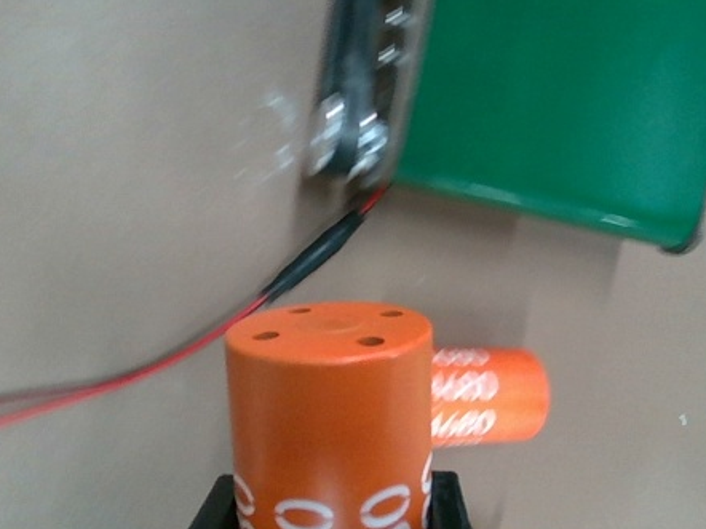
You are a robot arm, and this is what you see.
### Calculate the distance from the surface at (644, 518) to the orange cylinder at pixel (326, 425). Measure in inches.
13.9

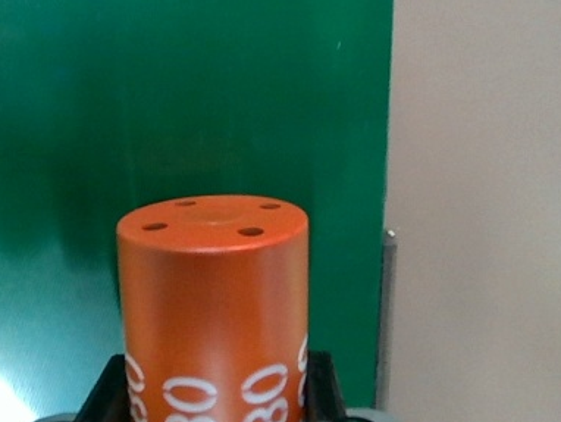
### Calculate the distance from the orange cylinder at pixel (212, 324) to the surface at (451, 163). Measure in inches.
7.4

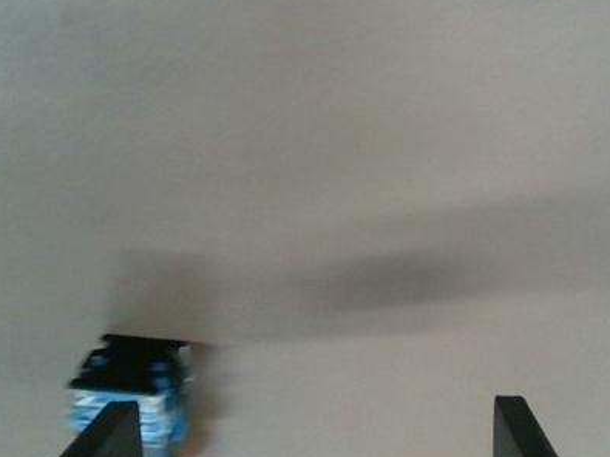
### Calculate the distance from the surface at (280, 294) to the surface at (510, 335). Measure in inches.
3.4

